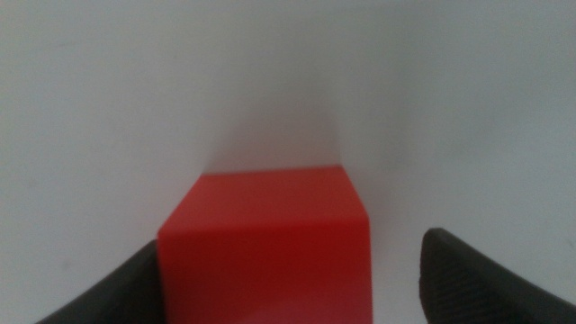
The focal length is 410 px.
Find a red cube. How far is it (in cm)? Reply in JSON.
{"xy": [265, 243], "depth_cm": 10.1}
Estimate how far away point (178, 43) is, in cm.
14.2
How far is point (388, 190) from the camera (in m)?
0.152
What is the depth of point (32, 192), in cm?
14.8
